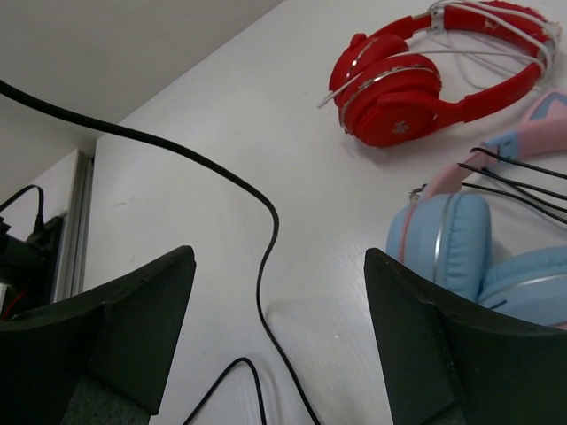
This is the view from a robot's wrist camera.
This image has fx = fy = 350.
### fingertips to the red headphones, forward component along the gripper's pointing direction only (m)? Reply in plain English.
That'd be 0.166 meters.

### how far left or right do the fingers have to go to be in line with the red headphones
Give it in m. Reply in plain English.
Roughly 0.087 meters to the right for the red headphones.

### Distance from the jaw tips to the headset seen at (439, 235) along the approach axis (m)? Reply in plain English.
Roughly 0.029 meters ahead of the tips.

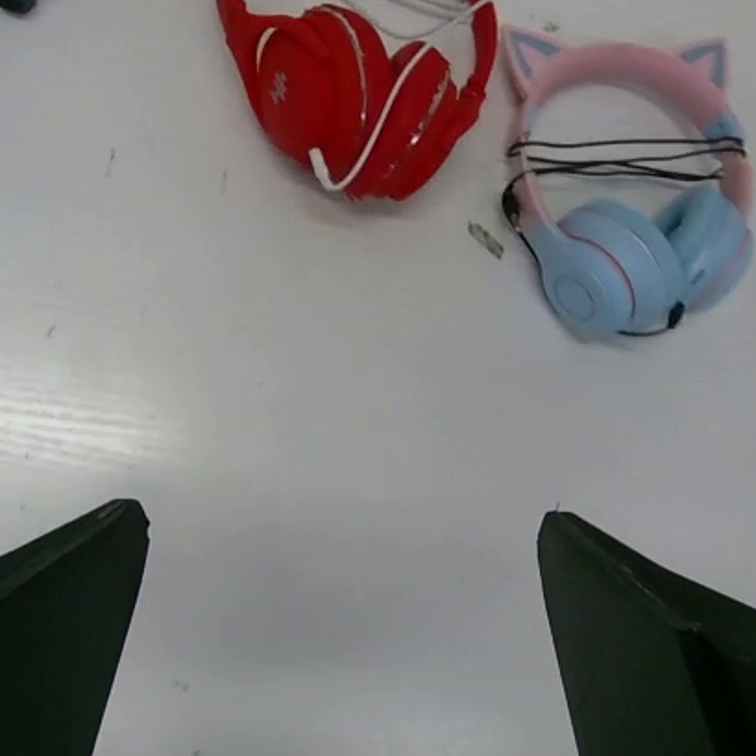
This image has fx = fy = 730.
### fingertips to the headset seen at (623, 270), forward component along the gripper's pointing direction only (m)? Reply in plain English.
That'd be 0.270 meters.

### how far left or right do the fingers have to go to be in line with the headset seen at (623, 270)
Give it in m. Reply in plain English.
Roughly 0.156 meters to the right for the headset seen at (623, 270).

### Distance from the jaw tips to the red headphones along the approach axis (m)? Reply in plain English.
Roughly 0.304 meters ahead of the tips.

